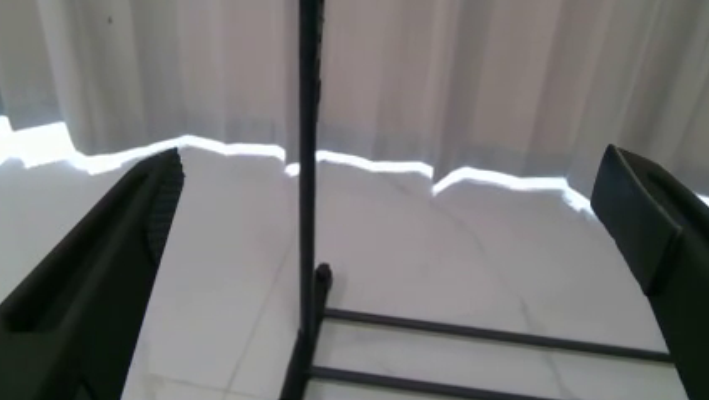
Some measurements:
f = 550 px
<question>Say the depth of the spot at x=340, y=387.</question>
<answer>922 mm</answer>
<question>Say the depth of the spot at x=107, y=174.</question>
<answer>1363 mm</answer>
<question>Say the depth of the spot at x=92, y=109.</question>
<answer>1431 mm</answer>
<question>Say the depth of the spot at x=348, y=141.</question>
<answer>1548 mm</answer>
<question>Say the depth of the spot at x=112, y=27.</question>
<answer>1367 mm</answer>
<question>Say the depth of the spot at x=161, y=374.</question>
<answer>908 mm</answer>
